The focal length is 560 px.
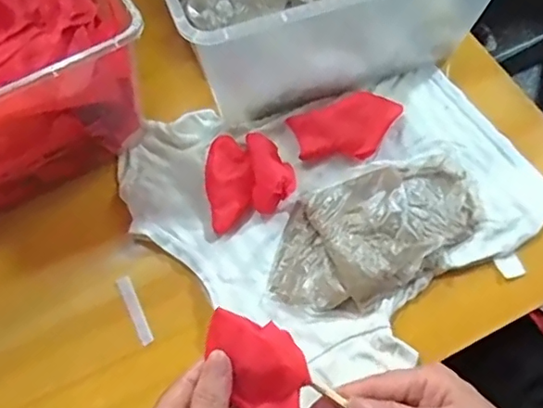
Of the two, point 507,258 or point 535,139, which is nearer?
point 507,258

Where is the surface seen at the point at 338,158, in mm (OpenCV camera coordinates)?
(61, -41, 505)

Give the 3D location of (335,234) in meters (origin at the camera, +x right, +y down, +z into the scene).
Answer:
(0.053, 0.025, 0.459)

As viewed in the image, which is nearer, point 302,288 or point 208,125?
point 302,288

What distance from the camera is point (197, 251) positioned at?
18.27 inches

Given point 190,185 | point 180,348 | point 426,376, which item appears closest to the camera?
point 426,376

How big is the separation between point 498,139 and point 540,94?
0.791 meters

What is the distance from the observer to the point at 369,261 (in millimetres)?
443

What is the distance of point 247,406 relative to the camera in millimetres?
348

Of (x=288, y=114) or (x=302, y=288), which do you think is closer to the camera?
(x=302, y=288)

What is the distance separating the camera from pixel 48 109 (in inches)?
16.88

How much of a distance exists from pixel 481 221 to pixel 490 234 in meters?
0.013

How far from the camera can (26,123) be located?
16.62 inches

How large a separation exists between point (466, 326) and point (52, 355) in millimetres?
328

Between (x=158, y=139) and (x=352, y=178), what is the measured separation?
0.589 ft

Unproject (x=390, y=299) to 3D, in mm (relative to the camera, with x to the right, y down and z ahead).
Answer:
(94, 75, 443)

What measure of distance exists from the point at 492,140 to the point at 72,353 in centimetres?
41.2

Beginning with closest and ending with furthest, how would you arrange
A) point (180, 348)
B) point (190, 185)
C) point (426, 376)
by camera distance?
point (426, 376), point (180, 348), point (190, 185)

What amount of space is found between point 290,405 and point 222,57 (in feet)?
0.988

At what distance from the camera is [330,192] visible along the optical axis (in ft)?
1.588

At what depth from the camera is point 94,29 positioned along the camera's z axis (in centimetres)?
46.9

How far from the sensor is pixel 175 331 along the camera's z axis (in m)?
0.447

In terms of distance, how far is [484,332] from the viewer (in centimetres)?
43.8
